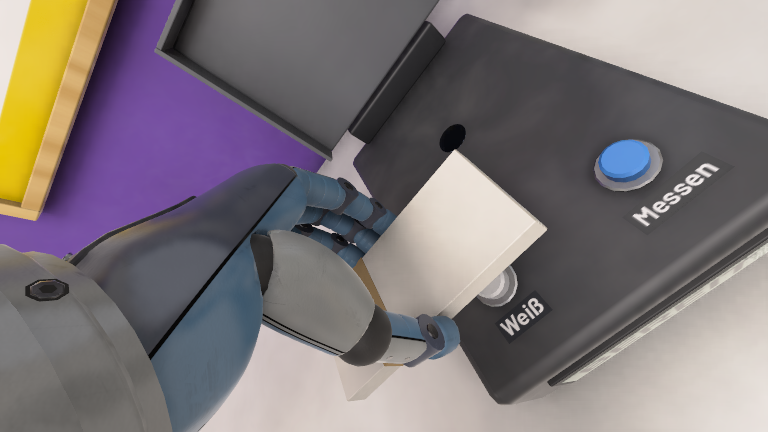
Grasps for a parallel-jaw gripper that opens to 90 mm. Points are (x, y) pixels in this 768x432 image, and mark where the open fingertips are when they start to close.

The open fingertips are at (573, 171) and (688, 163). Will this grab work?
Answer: Yes

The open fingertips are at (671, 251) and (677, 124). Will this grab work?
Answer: No

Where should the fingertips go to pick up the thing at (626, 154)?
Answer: [[556, 207], [717, 114]]

